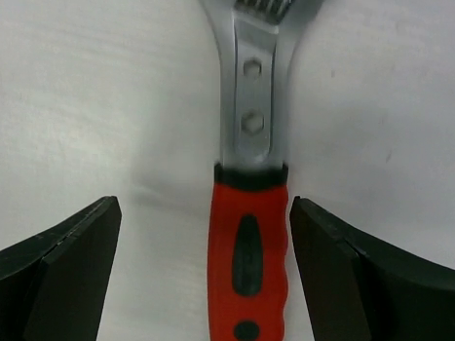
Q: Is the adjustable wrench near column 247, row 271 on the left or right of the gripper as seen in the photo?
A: right
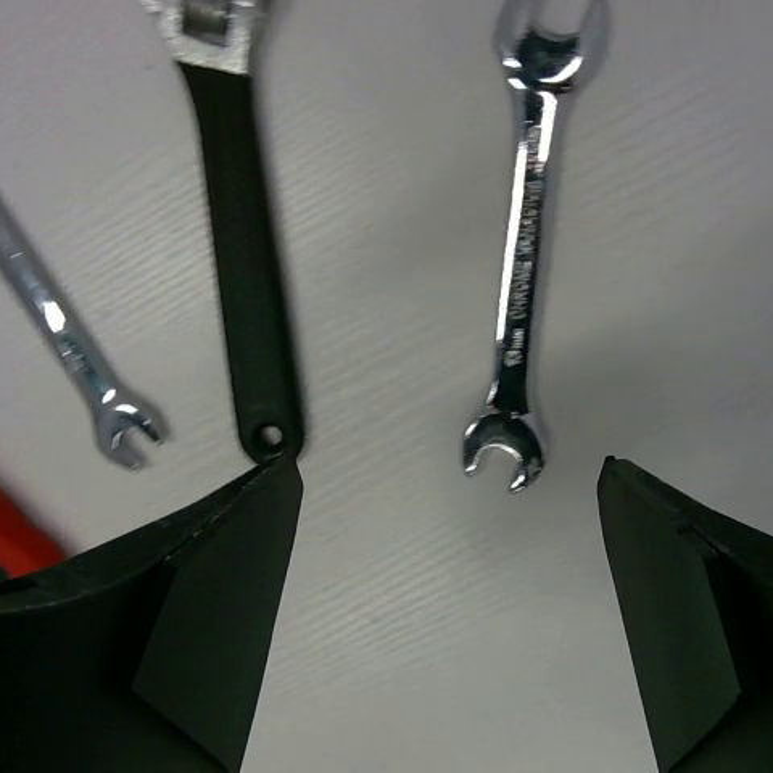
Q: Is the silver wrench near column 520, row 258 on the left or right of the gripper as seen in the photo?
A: right
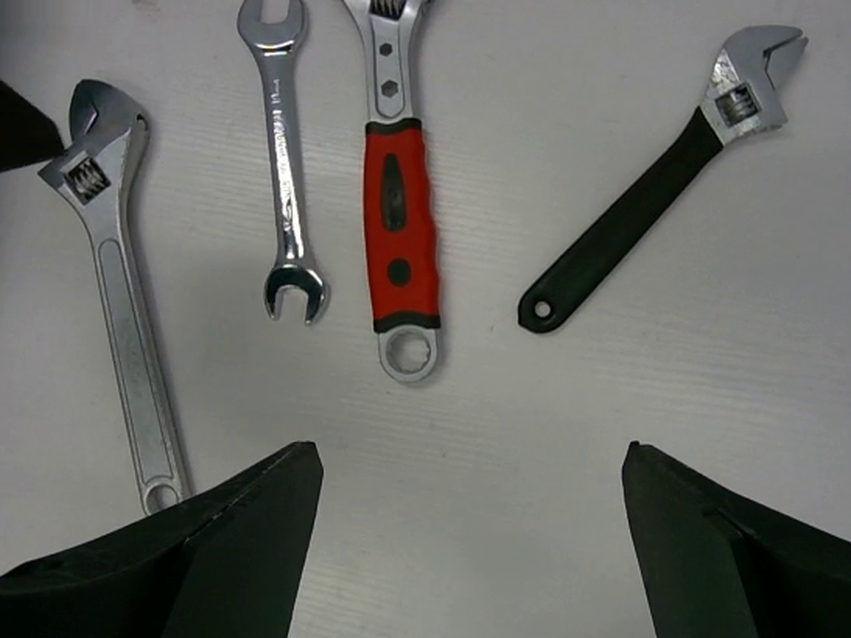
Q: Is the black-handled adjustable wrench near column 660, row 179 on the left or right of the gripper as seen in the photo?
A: right
